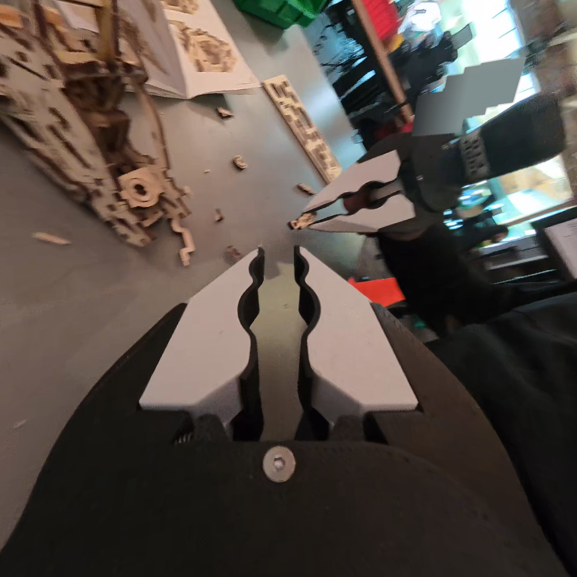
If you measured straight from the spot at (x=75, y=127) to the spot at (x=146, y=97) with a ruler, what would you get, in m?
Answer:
0.039 m
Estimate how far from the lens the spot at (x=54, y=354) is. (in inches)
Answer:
4.1 in
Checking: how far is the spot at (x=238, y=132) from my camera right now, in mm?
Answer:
252 mm
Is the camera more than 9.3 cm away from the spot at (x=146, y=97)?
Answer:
Yes
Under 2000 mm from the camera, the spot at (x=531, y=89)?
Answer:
No
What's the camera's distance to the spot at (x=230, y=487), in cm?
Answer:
4.7 cm
